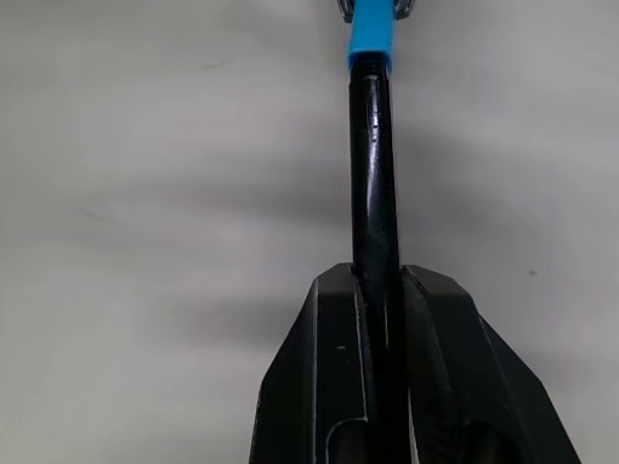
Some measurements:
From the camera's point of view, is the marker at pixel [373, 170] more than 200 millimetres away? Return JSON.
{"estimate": false}
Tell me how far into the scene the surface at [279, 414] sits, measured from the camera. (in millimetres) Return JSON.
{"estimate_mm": 60}
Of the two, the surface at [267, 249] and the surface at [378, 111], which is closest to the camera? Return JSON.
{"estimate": "surface at [378, 111]"}
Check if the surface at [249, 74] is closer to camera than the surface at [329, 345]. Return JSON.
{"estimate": false}
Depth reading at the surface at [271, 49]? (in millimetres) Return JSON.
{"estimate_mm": 192}
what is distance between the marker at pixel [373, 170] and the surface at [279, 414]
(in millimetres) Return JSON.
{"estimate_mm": 55}
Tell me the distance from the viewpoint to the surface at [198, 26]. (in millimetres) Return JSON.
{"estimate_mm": 186}
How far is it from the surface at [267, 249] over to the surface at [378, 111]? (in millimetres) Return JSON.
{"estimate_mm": 78}
